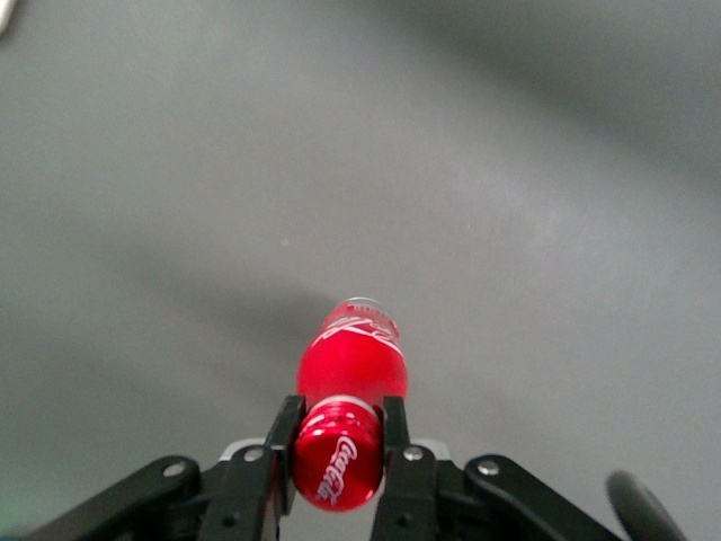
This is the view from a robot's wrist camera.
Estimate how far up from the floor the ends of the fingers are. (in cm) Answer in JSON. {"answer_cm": 30.6}
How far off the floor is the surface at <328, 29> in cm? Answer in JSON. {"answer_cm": 0.0}
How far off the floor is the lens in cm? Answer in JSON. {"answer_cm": 45.6}
